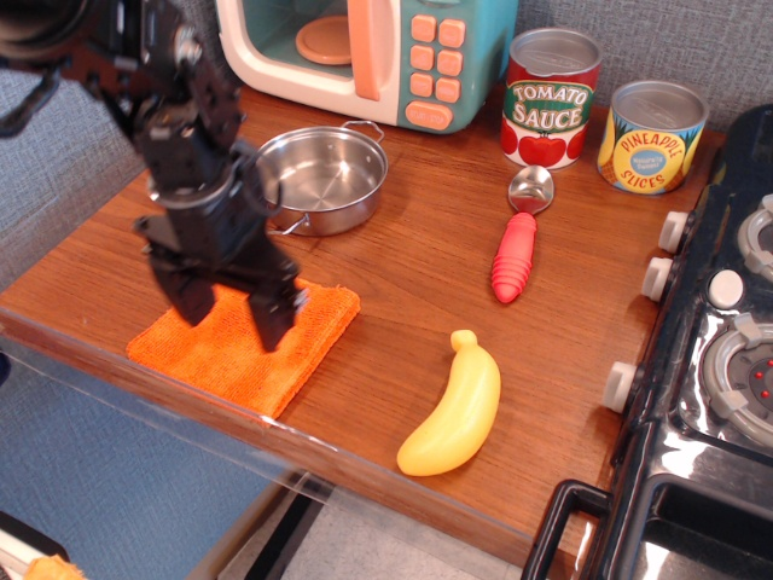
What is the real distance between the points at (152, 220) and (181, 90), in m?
0.120
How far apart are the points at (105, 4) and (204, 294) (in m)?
0.211
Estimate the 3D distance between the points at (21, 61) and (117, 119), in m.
0.062
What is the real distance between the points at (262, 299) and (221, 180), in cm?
6.5
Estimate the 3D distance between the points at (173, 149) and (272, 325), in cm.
10.8
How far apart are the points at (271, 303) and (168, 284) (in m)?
0.069
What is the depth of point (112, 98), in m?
0.313
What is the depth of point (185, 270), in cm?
40.5
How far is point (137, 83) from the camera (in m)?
0.276
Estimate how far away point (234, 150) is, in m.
0.344
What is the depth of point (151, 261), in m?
0.399
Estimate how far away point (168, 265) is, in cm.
39.9
